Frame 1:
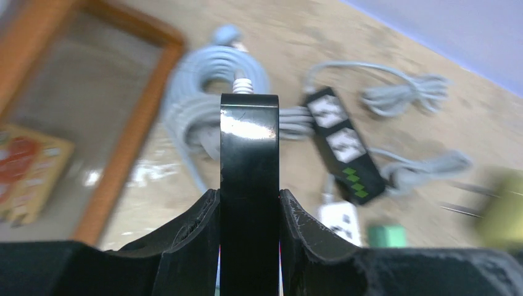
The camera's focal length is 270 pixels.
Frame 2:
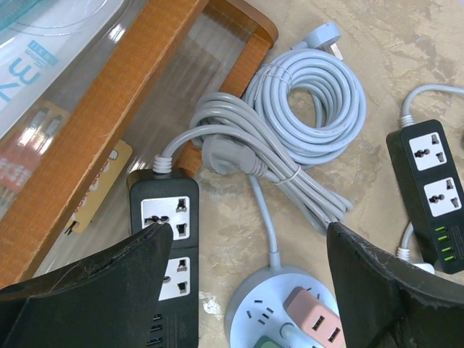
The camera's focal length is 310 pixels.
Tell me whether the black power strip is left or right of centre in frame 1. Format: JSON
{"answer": "right"}
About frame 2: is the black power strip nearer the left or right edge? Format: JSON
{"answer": "right"}
